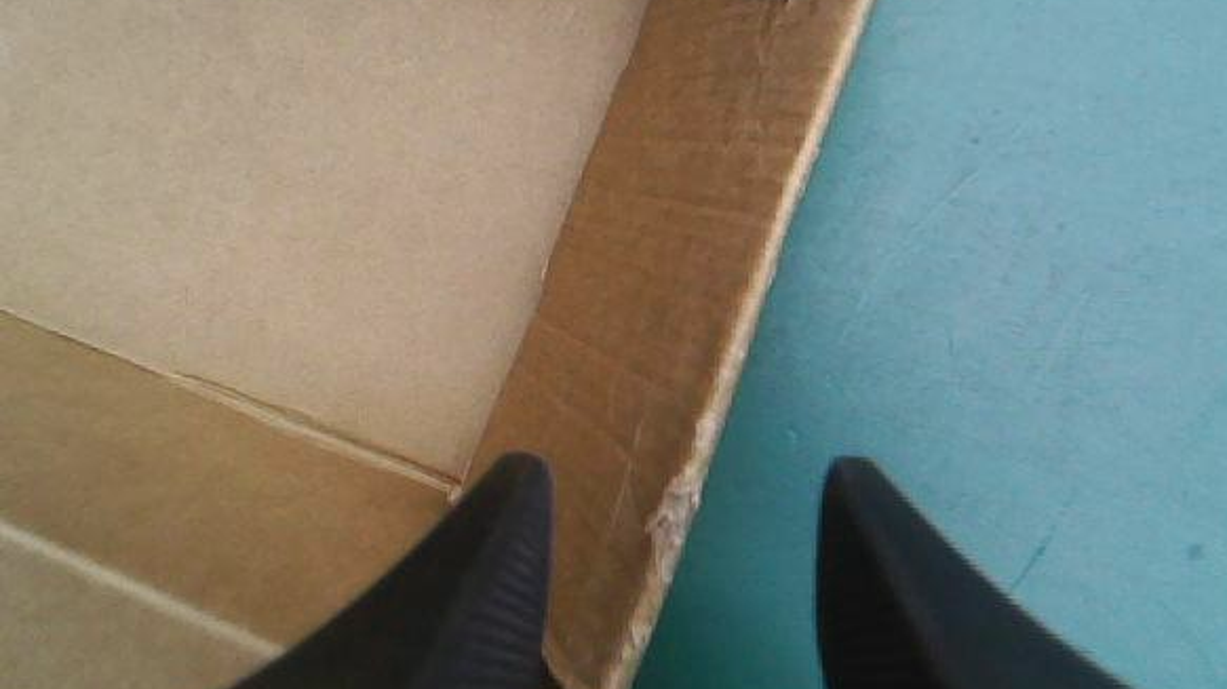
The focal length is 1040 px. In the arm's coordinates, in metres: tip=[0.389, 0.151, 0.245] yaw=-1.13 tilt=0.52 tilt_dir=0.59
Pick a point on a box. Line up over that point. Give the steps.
Box: at (414, 116)
Where the gripper would land: (723, 465)
Error right in the picture ≈ -0.088 m
Error up in the picture ≈ 0.095 m
Picture right, in the arm's axes = (cos(yaw), sin(yaw)) = (cos(-1.13), sin(-1.13)) = (0.427, -0.904)
Picture up, in the arm's axes = (-sin(yaw), cos(yaw)) = (0.904, 0.427)
Move = error right · picture right + error up · picture up = -0.088 · (0.427, -0.904) + 0.095 · (0.904, 0.427) = (0.048, 0.120) m
Target = tip + move = (0.389, 0.151) + (0.048, 0.120) = (0.437, 0.271) m
Distance to move = √(0.048² + 0.120²) = 0.129 m
Lined up before moving (within 0.02 m)? 0.129 ≥ 0.02, so no
